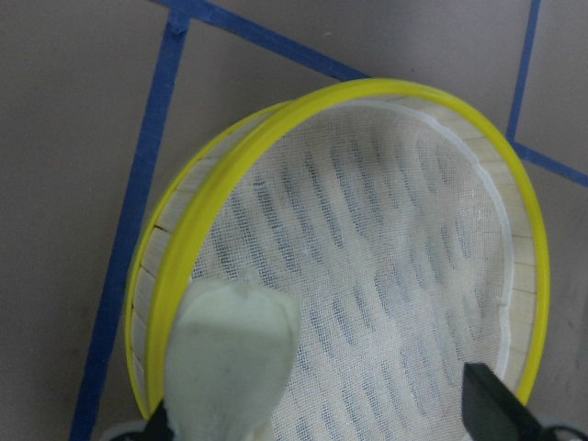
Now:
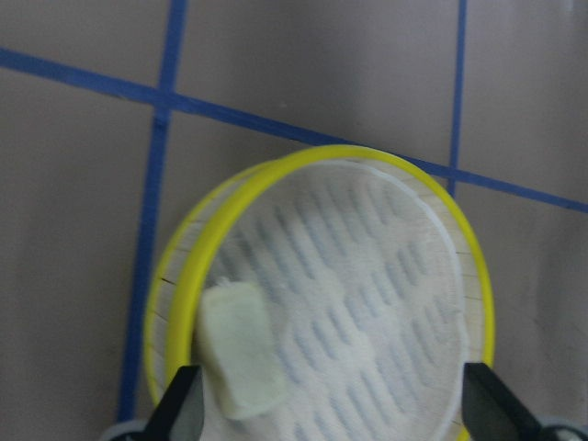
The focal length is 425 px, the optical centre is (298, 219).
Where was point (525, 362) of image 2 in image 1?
[554, 367]
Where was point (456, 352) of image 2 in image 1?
[493, 351]
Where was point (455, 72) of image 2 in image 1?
[526, 25]
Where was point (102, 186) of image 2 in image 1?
[93, 101]
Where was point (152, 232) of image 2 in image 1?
[151, 168]
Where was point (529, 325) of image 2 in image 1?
[564, 328]
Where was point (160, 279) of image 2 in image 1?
[153, 227]
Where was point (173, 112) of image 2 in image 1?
[192, 20]
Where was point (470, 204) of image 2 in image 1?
hidden
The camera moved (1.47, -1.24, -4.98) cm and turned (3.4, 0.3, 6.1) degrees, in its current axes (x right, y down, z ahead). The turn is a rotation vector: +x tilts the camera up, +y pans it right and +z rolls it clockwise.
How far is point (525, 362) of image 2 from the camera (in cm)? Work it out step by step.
Same point in image 1: (554, 367)
Lens distortion: small
Without the rotation = (554, 367) rotated by (-3.4, -0.3, -6.1) degrees = (572, 367)
Disparity in x = 572 − 525 = 47 px
Pixels from centre = 572 − 298 = 274 px
Depth = (focal length × move right − pixels from centre × move ahead) / disparity = (425 × 1.47 − 274 × (-4.98)) / 47 = (624.75 − (-1364.52)) / 47 = 1989.27 / 47 = 42.3 cm
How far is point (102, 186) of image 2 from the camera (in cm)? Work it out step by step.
Same point in image 1: (93, 101)
Lens distortion: small
Without the rotation = (93, 101) rotated by (-3.4, -0.3, -6.1) degrees = (83, 150)
Disparity in y = 150 − 186 = -36 px
Pixels from centre = 150 − 219 = -69 px
Depth = (focal length × move down − pixels from centre × move ahead) / disparity = (425 × (-1.24) − (-69) × (-4.98)) / (-36) = (-527 − 343.62) / (-36) = -870.62 / (-36) = 24.2 cm
